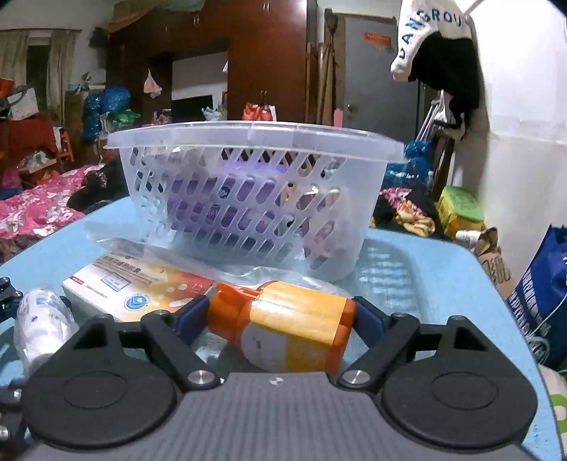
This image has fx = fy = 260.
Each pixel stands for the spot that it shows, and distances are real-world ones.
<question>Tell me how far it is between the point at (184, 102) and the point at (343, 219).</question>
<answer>About 3.15m</answer>
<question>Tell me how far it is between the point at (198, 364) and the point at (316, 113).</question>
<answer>About 2.68m</answer>
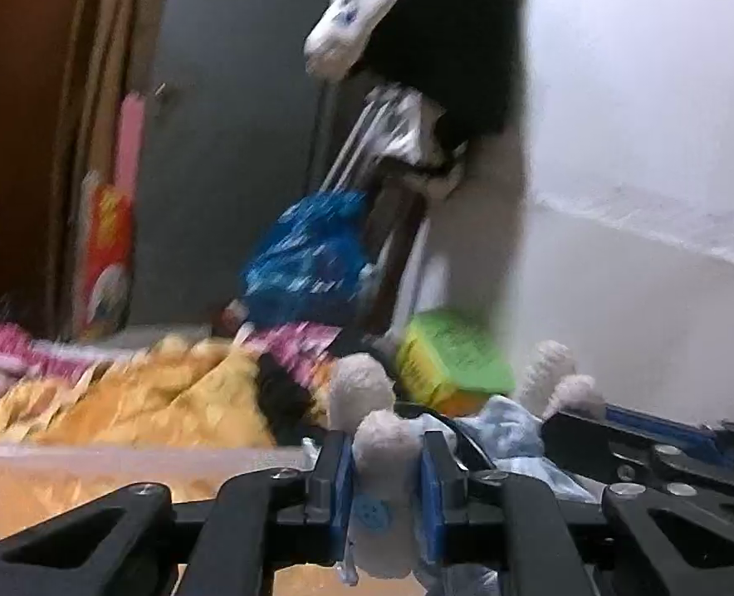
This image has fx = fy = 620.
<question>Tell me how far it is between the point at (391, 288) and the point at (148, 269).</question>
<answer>About 1.31m</answer>
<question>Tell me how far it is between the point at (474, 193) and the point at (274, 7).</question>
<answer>About 1.52m</answer>
